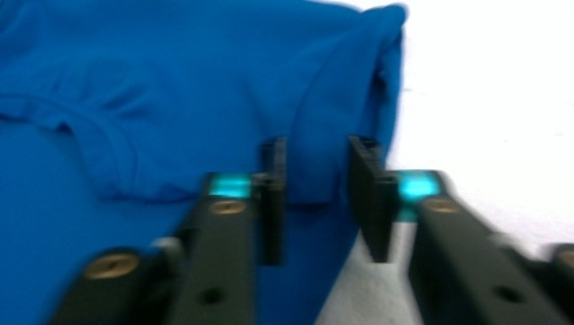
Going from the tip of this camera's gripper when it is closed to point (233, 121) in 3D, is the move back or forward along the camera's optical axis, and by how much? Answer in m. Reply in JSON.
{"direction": "forward", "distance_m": 0.023}

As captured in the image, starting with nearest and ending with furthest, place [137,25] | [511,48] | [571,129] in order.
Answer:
[571,129], [511,48], [137,25]

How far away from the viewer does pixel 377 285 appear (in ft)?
0.32

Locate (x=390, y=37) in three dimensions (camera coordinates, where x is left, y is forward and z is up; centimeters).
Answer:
(-4.6, 13.0, 5.6)

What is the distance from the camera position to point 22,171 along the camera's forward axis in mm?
144

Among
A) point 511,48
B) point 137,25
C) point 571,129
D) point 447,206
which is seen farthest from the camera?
point 137,25

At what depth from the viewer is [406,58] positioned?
14.3cm

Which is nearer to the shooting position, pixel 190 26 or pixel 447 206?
pixel 447 206

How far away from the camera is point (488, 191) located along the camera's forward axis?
106mm

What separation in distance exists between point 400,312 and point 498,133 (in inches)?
3.13

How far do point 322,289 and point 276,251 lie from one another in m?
0.02

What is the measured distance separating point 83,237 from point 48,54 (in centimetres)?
15.6

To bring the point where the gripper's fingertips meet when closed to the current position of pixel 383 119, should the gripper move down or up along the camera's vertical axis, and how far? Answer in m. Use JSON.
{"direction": "up", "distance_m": 0.023}

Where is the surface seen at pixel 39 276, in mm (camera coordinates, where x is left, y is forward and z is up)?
(90, 107, -42)

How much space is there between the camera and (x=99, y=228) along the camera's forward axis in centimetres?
11.4

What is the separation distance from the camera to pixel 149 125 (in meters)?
0.15

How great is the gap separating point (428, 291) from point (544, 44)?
0.14 m

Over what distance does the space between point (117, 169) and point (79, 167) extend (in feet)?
0.09

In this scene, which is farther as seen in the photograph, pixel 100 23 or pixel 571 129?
pixel 100 23

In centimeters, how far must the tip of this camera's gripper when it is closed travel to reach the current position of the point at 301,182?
1.1

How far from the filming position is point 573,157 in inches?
4.16

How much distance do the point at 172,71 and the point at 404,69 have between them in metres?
0.12

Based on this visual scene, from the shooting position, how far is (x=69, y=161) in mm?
144

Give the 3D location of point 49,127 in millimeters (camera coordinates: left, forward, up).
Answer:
(133, 164, 19)

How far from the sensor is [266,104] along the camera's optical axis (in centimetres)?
13.2

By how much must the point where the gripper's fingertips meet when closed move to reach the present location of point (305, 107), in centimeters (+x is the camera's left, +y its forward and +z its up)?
(0.1, 0.8, 2.9)

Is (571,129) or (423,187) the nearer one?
(423,187)
